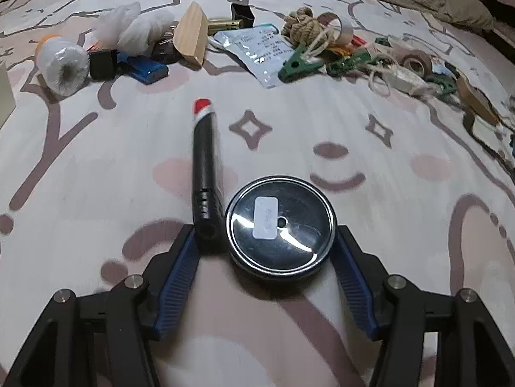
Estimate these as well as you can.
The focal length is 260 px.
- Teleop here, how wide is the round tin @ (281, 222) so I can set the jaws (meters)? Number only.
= 0.046
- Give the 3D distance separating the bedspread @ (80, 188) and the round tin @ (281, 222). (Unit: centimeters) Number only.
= 10.7
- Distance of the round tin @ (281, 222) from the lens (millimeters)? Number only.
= 109
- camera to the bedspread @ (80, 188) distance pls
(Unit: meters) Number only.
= 0.116
